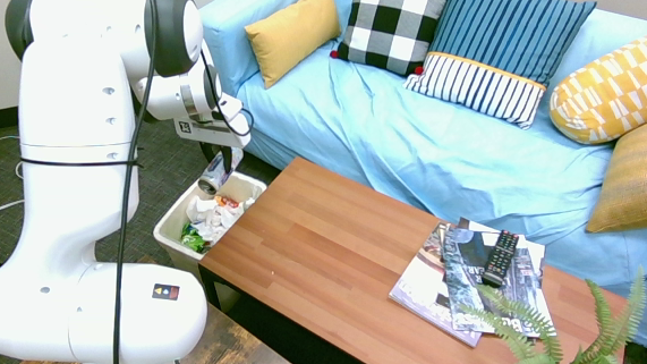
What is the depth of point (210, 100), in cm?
90.5
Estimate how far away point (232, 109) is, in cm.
101.5
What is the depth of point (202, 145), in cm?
113.0
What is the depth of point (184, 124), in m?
1.103
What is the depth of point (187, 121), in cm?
109.3
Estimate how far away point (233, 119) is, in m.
1.026
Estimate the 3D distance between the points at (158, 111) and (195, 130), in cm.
20.2
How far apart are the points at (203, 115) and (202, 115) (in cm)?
0.3
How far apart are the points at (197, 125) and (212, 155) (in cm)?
10.0
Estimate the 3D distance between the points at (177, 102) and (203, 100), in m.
0.051
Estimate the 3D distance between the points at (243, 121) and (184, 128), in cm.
16.5
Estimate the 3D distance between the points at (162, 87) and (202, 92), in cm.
7.7
